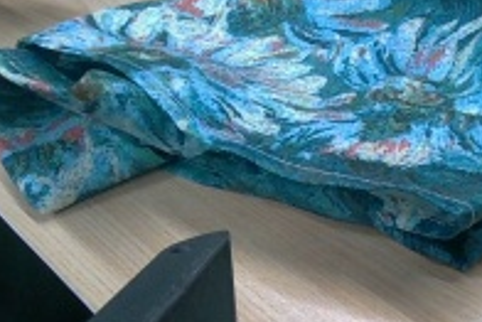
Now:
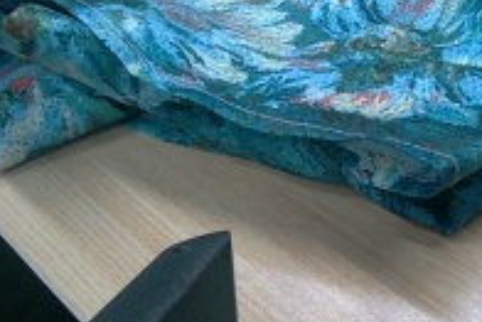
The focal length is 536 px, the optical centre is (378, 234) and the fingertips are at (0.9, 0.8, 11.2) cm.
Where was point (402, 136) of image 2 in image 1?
[422, 183]
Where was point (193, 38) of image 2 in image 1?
[230, 94]
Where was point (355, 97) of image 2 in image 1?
[377, 145]
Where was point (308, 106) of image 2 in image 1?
[337, 156]
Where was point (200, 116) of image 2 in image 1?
[237, 164]
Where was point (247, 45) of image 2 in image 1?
[278, 99]
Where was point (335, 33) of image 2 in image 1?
[356, 84]
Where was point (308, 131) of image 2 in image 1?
[339, 180]
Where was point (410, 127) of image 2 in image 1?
[429, 174]
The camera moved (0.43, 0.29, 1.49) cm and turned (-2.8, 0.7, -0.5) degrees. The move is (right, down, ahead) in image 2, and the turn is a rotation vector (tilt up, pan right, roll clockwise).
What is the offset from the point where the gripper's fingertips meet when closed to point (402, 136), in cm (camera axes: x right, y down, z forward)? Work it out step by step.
Match in image 1: (422, 183)
Lens distortion: small
Without the rotation = (422, 183) rotated by (2.8, -0.7, 0.5) degrees = (416, 157)
Disparity in y = 157 − 136 = 21 px
Pixels from centre = 157 − 234 = -77 px
Depth = (focal length × move down − pixels from centre × move ahead) / disparity = (536 × 0.29 − (-77) × 1.49) / 21 = (155.44 − (-114.73)) / 21 = 270.17 / 21 = 12.9 cm
Right of the camera = (x − centre x) × depth / focal length = (402 − 378) × 12.9 / 536 = 0.6 cm
Down from the camera = (y − centre y) × depth / focal length = (136 − 234) × 12.9 / 536 = -2.4 cm
From the fingertips = (right, down, depth) − fingertips = (0.6, -2.4, 12.9) − (0.9, 0.8, 11.2) = (-0.3, -3.2, 1.7) cm
If I closed now, would that point be between the fingertips? no
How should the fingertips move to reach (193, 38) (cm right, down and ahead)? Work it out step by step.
Match in image 1: (230, 94)
Lens distortion: small
Without the rotation = (230, 94) rotated by (2.8, -0.7, 0.5) degrees = (222, 64)
Disparity in x = 222 − 193 = 29 px
Pixels from centre = 222 − 378 = -156 px
Depth = (focal length × move right − pixels from centre × move ahead) / disparity = (536 × 0.43 − (-156) × 1.49) / 29 = (230.48 − (-232.44)) / 29 = 462.92 / 29 = 16.0 cm
Right of the camera = (x − centre x) × depth / focal length = (193 − 378) × 16.0 / 536 = -5.5 cm
Down from the camera = (y − centre y) × depth / focal length = (38 − 234) × 16.0 / 536 = -5.9 cm
From the fingertips = (right, down, depth) − fingertips = (-5.5, -5.9, 16.0) − (0.9, 0.8, 11.2) = (-6.4, -6.7, 4.8) cm
If I closed now, would that point be between the fingertips? no
